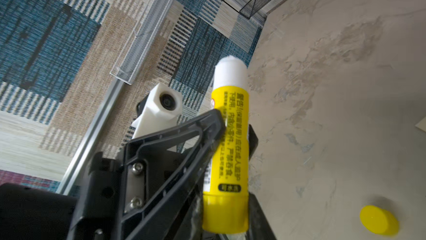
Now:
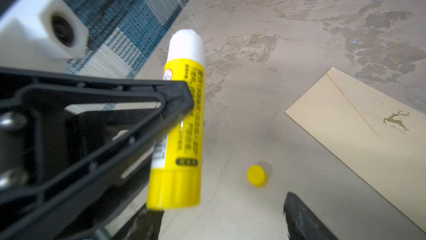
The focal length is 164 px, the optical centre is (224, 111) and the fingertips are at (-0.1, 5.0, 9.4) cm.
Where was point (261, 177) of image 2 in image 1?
[384, 224]
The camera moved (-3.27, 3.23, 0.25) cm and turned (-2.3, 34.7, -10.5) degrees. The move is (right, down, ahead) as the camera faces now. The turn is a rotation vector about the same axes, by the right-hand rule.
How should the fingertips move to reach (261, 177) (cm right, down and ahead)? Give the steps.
Same point in image 1: (384, 224)
Lens distortion: small
Without the rotation = (384, 224) rotated by (2.3, -34.7, 10.5) degrees = (236, 200)
Parallax in x = 236 - 261 = -25 px
Pixels from centre = 236 - 224 = 12 px
Depth = (focal length * move right - pixels from centre * move ahead) / parallax = (164 * (-3.27) - 12 * 0.25) / (-25) = (-536.28 - 3) / (-25) = -539.28 / (-25) = 21.6 cm
Right of the camera ≈ 4.9 cm
Down from the camera ≈ 8.1 cm
Offset = (right, down, depth) - fingertips = (4.9, 8.1, 21.6) - (-0.1, 5.0, 9.4) = (5.0, 3.1, 12.2) cm
Between the fingers? no
